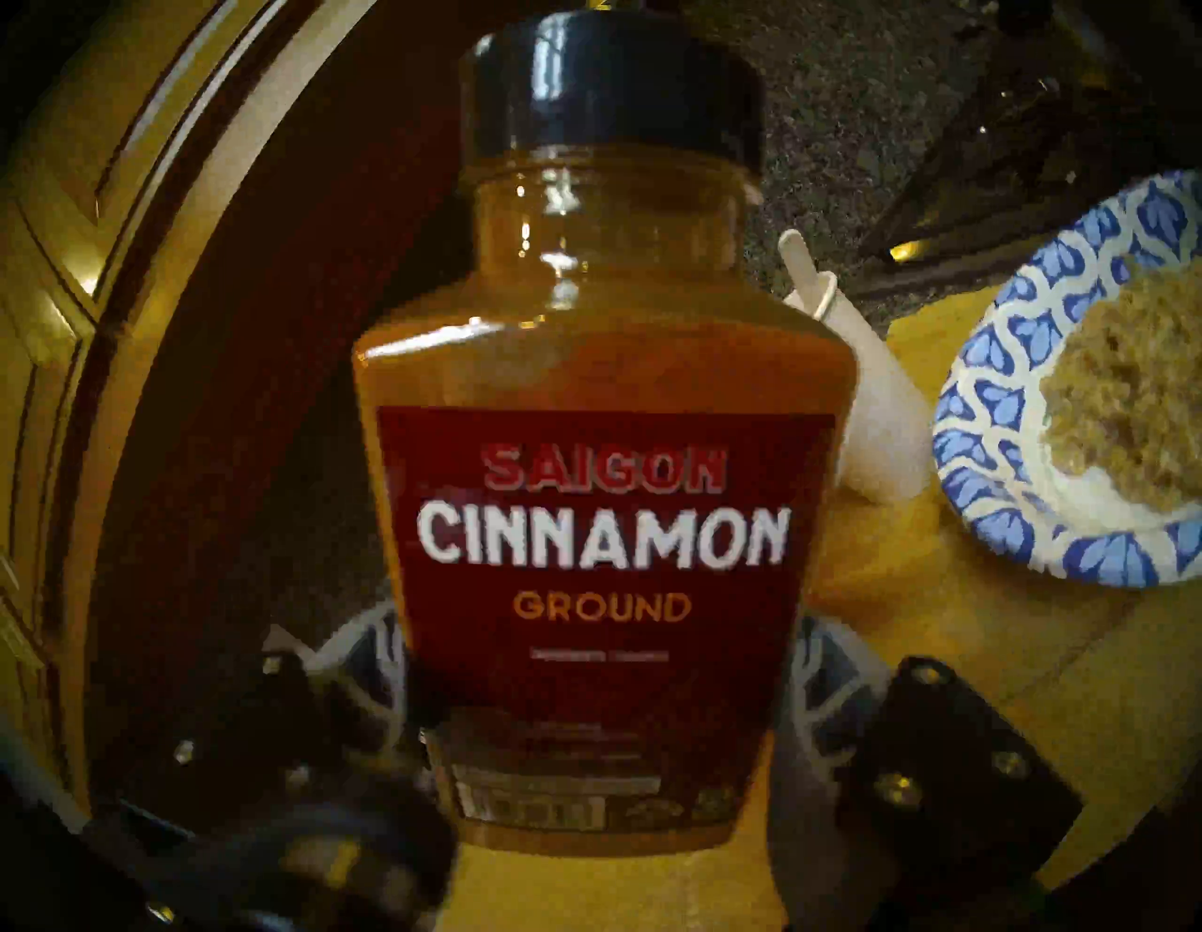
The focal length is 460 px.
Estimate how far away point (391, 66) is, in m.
0.304
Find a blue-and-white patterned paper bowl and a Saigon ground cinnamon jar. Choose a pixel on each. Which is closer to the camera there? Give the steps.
Blue-and-white patterned paper bowl: pixel (1007, 483), depth ~ 14.0 cm
Saigon ground cinnamon jar: pixel (603, 428), depth ~ 6.3 cm
Depths: 6.3 < 14.0
Closer: Saigon ground cinnamon jar
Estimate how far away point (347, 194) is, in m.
0.376
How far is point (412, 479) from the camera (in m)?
0.067
